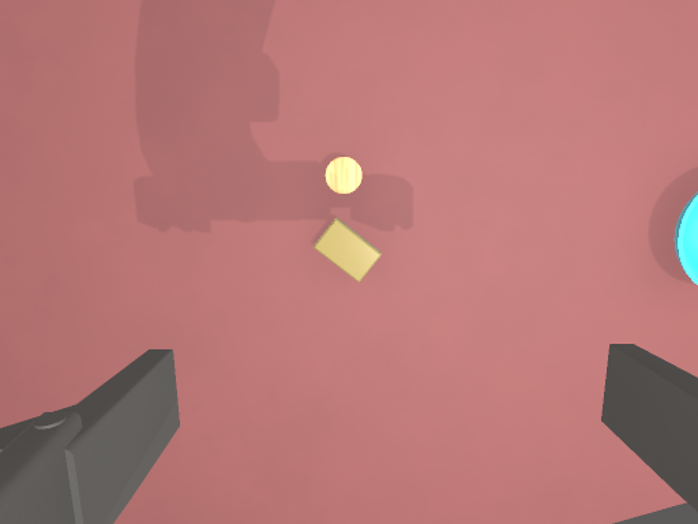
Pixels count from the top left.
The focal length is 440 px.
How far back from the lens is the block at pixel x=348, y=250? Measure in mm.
It's roughly 298 mm from the lens.

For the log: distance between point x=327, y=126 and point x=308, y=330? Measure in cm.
Just about 14.7 cm.

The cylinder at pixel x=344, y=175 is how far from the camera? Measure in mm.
About 279 mm from the camera.

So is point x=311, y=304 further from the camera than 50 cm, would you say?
No

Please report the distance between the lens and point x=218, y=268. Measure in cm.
It's 31.7 cm away.

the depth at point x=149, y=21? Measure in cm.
That's 28.7 cm.

